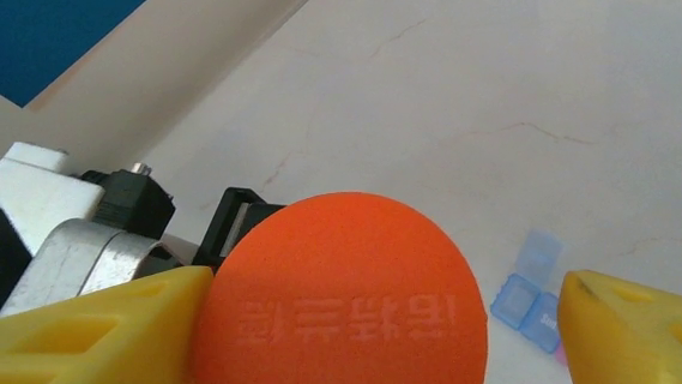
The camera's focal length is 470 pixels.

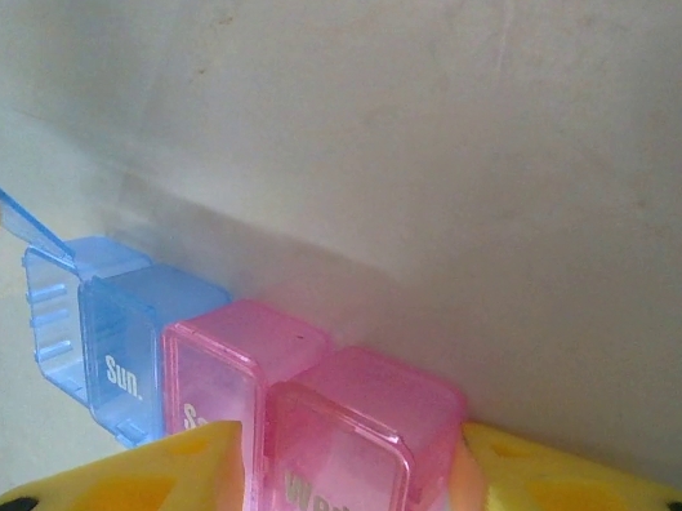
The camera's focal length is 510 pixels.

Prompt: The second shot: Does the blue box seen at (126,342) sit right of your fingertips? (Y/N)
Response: N.

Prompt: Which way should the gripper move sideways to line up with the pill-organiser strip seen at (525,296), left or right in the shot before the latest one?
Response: Right.

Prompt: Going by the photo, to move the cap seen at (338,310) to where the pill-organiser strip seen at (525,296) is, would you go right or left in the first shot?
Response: Right.

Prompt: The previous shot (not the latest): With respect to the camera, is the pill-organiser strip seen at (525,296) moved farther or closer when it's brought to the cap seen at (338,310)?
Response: Closer.

